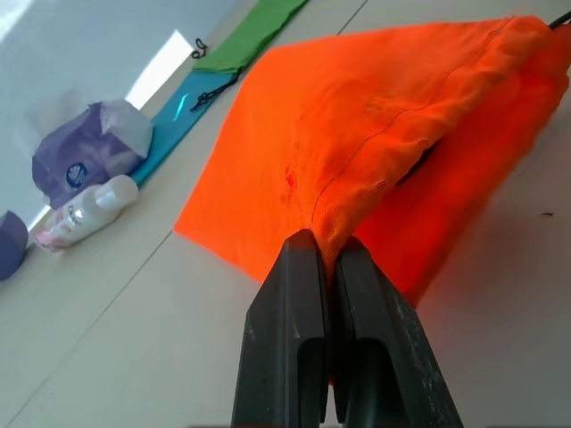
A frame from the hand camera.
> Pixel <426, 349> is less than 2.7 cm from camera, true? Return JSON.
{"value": false}
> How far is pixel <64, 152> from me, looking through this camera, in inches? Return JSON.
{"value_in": 14.4}
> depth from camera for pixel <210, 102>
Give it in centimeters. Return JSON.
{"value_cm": 37.0}
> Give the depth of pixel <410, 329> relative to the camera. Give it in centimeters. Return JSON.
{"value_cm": 6.4}
